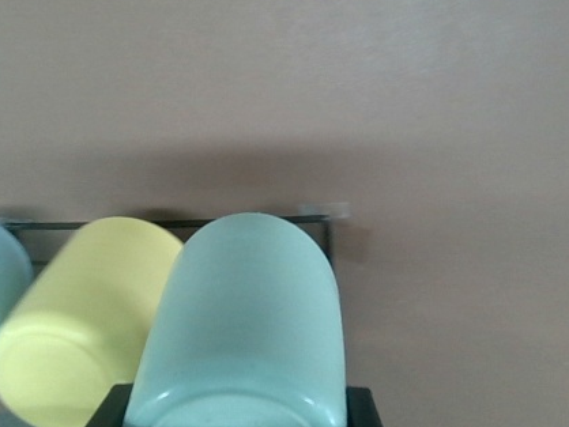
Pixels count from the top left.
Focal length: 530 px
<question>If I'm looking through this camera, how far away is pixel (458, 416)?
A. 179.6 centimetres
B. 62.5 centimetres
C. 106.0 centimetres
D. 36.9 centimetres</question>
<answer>D.</answer>
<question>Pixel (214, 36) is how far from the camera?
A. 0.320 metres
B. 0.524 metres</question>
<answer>A.</answer>
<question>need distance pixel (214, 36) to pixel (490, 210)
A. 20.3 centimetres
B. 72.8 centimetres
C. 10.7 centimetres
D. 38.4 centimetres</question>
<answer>A.</answer>
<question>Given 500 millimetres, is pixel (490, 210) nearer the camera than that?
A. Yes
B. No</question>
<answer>A.</answer>
